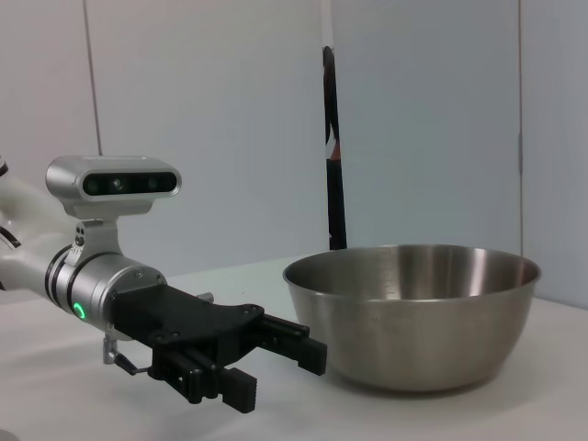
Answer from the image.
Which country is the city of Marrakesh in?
Morocco
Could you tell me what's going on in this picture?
A robot arm with a black gripper and a camera mounted on it reaches over a white surface next to a shiny metal bowl.
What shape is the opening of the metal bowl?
Round
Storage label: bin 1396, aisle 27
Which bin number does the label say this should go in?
Bin 1396
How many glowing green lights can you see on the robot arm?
One
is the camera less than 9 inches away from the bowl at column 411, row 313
No.
